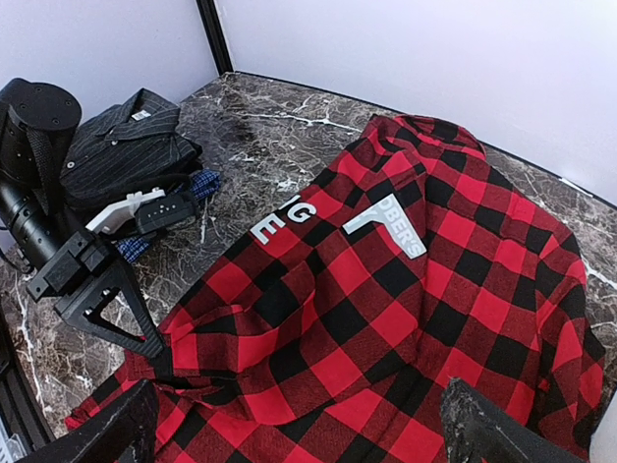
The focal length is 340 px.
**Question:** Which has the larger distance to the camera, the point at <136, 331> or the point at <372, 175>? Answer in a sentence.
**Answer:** I think the point at <372, 175>.

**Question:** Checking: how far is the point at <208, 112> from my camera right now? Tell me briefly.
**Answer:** Estimated at 63.5 cm.

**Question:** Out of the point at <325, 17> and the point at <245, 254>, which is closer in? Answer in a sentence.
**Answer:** The point at <245, 254> is closer.

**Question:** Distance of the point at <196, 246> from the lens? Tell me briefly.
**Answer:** Close to 42.3 cm.

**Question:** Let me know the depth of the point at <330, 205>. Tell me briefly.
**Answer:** 41.9 cm.

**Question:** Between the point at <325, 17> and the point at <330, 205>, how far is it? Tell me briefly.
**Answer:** Approximately 37.3 cm.

